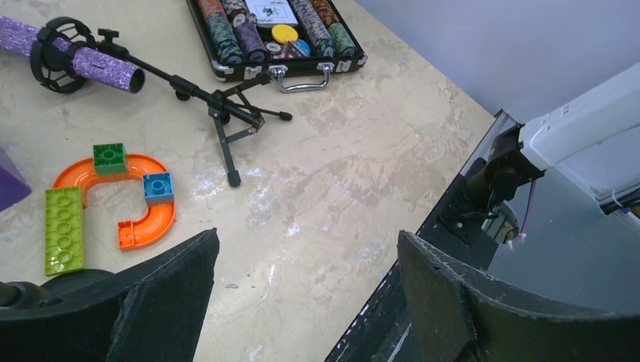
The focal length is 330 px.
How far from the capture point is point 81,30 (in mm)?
427

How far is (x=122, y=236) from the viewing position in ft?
1.21

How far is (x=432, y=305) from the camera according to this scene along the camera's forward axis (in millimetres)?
102

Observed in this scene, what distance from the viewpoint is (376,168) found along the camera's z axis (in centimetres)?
56.1

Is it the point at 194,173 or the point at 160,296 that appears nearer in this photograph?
the point at 160,296

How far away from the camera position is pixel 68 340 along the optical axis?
59mm

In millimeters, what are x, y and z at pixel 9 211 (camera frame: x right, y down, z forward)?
(-352, 31, 358)

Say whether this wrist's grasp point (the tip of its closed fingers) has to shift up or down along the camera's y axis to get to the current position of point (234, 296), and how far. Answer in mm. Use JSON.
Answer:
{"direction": "down", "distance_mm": 112}

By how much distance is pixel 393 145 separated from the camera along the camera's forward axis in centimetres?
60.2

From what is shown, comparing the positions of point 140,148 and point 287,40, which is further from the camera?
point 287,40

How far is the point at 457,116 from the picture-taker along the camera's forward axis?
70.9 cm

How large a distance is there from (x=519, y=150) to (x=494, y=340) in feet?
1.53

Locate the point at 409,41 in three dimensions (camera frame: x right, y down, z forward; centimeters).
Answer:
(21.1, -35.6, 80.8)

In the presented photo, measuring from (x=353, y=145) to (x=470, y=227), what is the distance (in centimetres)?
24.3

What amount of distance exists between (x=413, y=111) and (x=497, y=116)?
0.24 meters

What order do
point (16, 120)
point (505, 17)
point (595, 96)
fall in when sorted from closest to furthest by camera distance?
1. point (595, 96)
2. point (16, 120)
3. point (505, 17)

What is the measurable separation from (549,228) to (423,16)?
0.54 metres

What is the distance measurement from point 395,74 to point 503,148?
314 millimetres

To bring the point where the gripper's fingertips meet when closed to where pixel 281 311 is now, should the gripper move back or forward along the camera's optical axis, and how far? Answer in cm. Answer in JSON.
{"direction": "forward", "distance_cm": 25.2}

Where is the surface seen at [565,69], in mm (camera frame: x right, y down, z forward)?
(481, -229, 640)

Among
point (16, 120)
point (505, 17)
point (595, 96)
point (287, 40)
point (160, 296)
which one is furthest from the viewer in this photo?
point (505, 17)

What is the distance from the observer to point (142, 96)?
48.2 cm

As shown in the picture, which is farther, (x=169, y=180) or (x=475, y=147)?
(x=475, y=147)

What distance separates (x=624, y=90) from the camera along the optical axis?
35.0 centimetres

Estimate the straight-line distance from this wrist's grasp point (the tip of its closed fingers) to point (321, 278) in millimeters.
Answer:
306

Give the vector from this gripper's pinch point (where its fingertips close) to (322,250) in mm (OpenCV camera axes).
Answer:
(5, 69, 308)

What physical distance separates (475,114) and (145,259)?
0.70 meters
